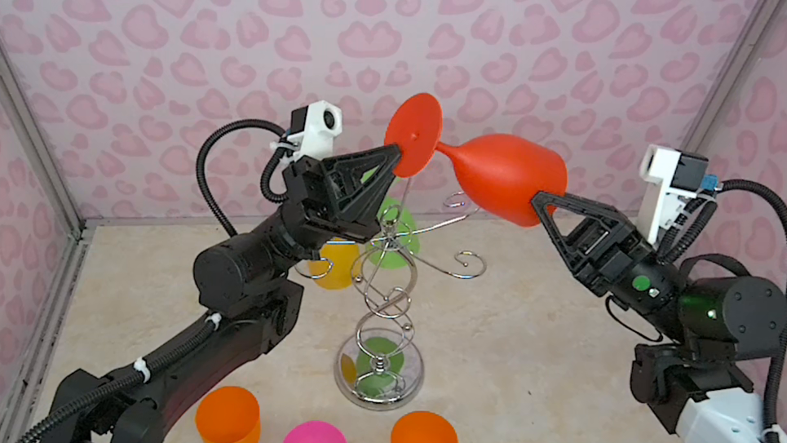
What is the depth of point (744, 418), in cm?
52.5
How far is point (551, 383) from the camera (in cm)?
99.7
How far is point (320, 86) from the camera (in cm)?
104.5
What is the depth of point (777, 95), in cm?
94.3
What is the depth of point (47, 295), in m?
1.175
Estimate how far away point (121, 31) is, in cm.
95.9
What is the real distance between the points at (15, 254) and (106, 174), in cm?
22.4
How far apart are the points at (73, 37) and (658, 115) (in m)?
1.001
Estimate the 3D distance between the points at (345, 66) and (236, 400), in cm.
57.5
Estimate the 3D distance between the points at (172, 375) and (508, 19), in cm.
76.8
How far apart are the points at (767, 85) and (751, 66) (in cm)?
4.0
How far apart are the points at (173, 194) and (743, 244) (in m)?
1.030
